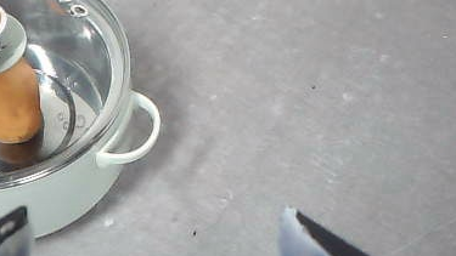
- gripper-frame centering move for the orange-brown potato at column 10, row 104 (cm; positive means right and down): -13.0, 9.6
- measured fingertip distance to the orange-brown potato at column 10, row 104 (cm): 37.9
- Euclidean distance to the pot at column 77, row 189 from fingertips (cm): 34.2
